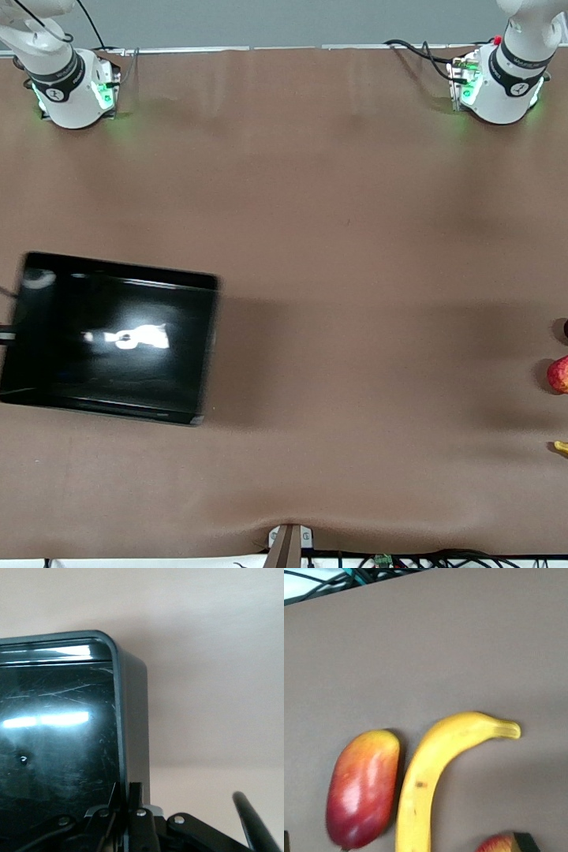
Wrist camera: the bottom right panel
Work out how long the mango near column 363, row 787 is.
0.114 meters
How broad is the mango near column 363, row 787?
0.063 meters
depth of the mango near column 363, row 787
0.350 meters
